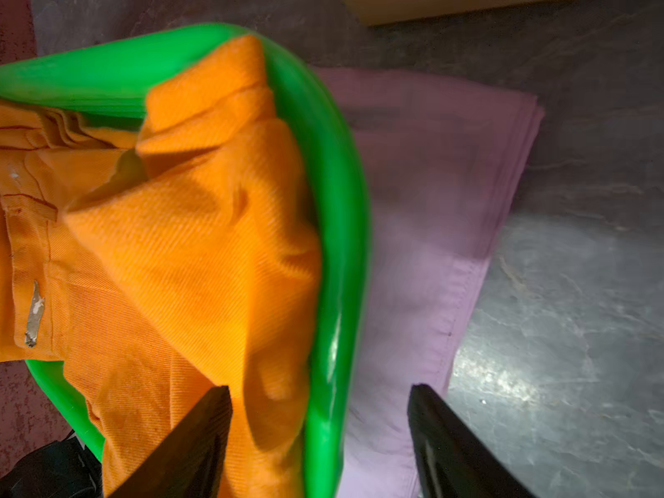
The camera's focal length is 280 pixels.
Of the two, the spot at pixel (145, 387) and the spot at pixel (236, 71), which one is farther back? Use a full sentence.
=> Of the spot at pixel (145, 387) and the spot at pixel (236, 71), the one sitting further away is the spot at pixel (145, 387).
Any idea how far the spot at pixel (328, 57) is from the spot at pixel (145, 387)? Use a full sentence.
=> The spot at pixel (328, 57) and the spot at pixel (145, 387) sit about 24.8 cm from each other.
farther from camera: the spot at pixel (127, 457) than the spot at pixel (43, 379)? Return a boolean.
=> false
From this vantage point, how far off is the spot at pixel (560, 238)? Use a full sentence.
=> Relative to the camera, the spot at pixel (560, 238) sits at a depth of 14.8 cm.
